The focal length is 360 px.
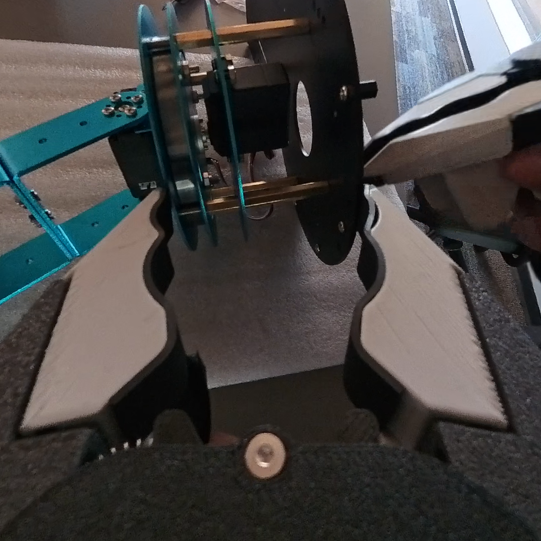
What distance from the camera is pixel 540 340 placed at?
10.20 inches

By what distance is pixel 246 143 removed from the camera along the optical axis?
17.2 cm

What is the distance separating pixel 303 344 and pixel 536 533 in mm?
166

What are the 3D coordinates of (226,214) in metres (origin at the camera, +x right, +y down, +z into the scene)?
(-0.030, -0.039, 0.242)

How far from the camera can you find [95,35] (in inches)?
11.51

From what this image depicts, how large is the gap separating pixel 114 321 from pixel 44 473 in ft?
0.094

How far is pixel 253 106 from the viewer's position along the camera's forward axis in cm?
15.9

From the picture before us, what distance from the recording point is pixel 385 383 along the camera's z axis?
2.78 inches

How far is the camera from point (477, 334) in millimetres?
77

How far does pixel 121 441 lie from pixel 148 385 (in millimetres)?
10

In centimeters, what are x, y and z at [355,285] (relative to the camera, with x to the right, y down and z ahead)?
(5.5, 0.8, 24.0)

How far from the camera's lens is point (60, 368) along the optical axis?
0.070 m

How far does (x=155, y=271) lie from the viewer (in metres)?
0.097

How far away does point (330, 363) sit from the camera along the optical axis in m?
0.216

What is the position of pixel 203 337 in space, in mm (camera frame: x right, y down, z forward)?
(-37, 35, 207)
